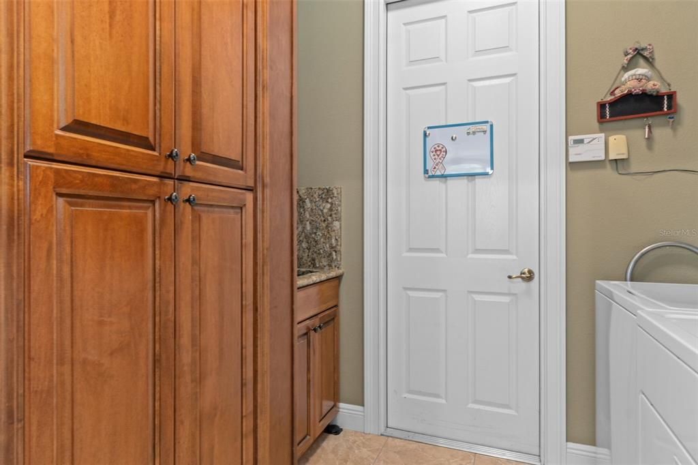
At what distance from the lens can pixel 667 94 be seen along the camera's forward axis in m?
1.71

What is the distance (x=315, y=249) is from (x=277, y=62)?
1.19 meters

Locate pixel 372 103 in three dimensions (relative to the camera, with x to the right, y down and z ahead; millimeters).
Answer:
(130, -712, 2221)

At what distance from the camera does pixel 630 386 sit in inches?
51.6

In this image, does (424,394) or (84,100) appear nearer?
(84,100)

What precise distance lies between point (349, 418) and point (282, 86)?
5.88 feet

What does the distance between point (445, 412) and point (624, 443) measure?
906 millimetres

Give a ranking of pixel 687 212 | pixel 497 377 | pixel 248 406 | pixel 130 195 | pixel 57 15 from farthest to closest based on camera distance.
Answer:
1. pixel 497 377
2. pixel 687 212
3. pixel 248 406
4. pixel 130 195
5. pixel 57 15

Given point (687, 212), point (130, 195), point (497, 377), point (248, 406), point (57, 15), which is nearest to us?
point (57, 15)

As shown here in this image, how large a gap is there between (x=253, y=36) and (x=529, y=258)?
157 cm

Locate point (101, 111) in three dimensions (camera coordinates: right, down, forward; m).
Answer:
(-0.50, -0.24, 0.81)

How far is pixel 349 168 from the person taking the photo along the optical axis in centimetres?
229

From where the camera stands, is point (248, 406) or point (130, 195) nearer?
point (130, 195)

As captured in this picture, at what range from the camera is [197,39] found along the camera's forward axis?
1.04 m

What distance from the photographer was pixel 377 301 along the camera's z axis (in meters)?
2.23

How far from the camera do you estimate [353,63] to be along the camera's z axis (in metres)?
2.27

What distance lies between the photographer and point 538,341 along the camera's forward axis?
1.96 meters

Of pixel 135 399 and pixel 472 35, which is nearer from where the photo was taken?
pixel 135 399

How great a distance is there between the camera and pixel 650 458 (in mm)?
1042

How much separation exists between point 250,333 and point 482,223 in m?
1.33

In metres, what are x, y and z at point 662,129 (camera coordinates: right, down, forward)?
(1.35, -0.44, 1.73)

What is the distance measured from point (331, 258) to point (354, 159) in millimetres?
579

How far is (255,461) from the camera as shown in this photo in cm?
131
